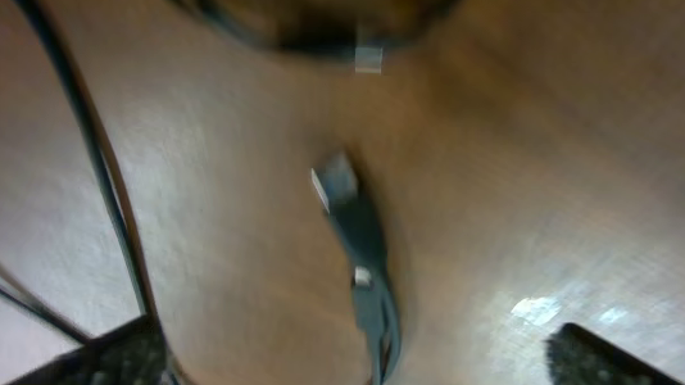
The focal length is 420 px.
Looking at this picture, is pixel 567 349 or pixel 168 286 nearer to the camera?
pixel 567 349

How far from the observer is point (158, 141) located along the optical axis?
14.7cm

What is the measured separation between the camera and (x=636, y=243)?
0.12 metres

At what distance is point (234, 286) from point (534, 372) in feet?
0.41

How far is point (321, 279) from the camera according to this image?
0.16 meters

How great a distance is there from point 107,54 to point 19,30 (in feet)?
0.10

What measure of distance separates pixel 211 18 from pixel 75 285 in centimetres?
14.7

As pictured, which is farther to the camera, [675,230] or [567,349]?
[675,230]

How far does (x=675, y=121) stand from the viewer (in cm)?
10.4

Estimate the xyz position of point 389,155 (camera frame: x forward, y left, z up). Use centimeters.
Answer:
(12.8, -1.5, 1.1)

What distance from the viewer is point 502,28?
0.340 feet

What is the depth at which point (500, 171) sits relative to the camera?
0.399 feet

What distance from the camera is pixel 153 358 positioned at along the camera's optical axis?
89 millimetres

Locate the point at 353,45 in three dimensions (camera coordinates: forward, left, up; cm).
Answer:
(11.5, -0.3, 4.0)

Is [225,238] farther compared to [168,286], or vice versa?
[168,286]

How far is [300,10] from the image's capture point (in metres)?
0.11

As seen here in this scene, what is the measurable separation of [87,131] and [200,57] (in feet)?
0.18

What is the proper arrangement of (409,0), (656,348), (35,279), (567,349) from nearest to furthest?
(567,349), (409,0), (656,348), (35,279)

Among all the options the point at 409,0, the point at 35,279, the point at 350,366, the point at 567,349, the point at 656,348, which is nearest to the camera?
the point at 567,349

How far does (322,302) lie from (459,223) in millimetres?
65

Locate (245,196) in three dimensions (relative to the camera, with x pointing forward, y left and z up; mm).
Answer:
(149, 34, -2)

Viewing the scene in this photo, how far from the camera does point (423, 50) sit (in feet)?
0.36

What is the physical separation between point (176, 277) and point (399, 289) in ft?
0.31
